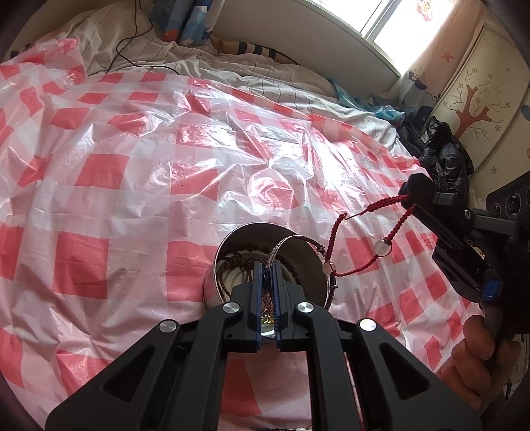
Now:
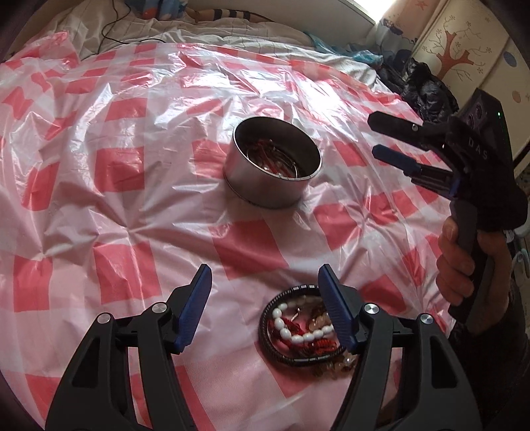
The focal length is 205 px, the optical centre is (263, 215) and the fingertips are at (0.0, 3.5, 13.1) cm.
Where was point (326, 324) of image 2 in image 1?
out of view
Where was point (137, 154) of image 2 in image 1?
[101, 251]
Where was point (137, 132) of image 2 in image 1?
[106, 214]
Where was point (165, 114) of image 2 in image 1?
[144, 190]
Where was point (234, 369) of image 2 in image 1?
out of view
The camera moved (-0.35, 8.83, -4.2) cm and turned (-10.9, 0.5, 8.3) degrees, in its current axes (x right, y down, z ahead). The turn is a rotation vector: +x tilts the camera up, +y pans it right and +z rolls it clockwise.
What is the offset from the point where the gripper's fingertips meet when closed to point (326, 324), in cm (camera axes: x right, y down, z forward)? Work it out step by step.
Same point in image 1: out of view, so can't triangulate
Depth ≈ 15.1 cm
Right of the camera ≈ 5.4 cm
Down from the camera ≈ 9.2 cm
Offset = (right, down, depth) - fingertips = (5.4, 9.2, 15.1) - (0.0, 3.5, 13.1) = (5.4, 5.7, 2.0) cm
Would the fingertips close on that exact spot? no
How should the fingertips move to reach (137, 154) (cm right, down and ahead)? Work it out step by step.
Same point in image 1: (101, 251)
Lens distortion: too large to triangulate
Depth ≈ 17.8 cm
Right of the camera ≈ -13.1 cm
Down from the camera ≈ -6.4 cm
Offset = (right, down, depth) - fingertips = (-13.1, -6.4, 17.8) - (0.0, 3.5, 13.1) = (-13.1, -9.9, 4.7) cm
Would the fingertips close on that exact spot? no
